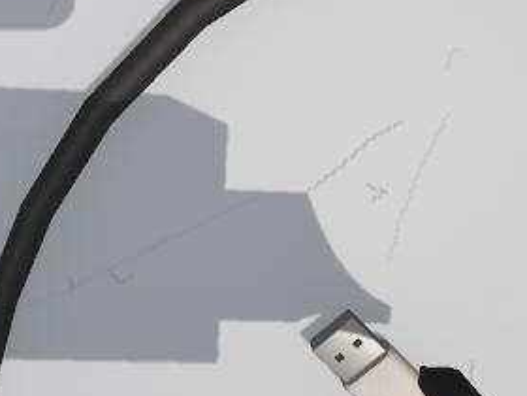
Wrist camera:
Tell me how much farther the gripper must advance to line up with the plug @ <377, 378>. About 0.011 m.
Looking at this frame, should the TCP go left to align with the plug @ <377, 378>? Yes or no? No.
